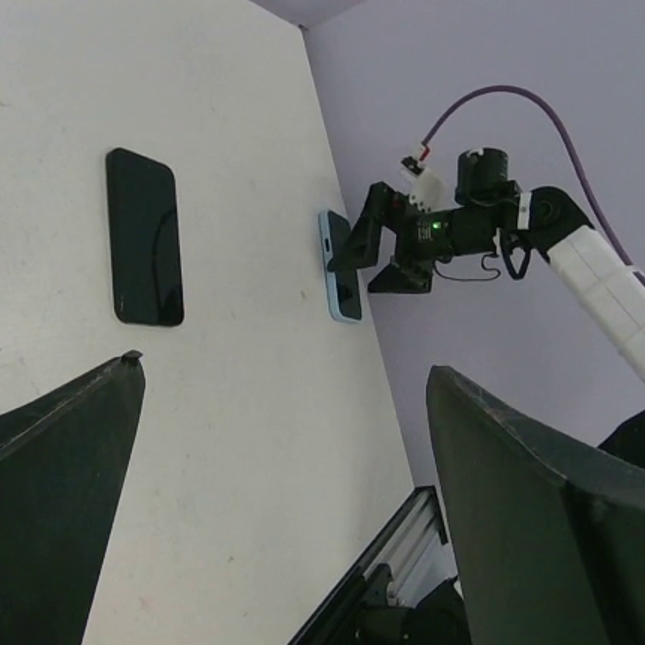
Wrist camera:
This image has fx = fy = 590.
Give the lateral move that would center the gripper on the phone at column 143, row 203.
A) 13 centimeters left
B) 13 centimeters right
A
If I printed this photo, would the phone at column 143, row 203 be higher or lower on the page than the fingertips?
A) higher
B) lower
A
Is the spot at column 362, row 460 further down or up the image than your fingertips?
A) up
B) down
B
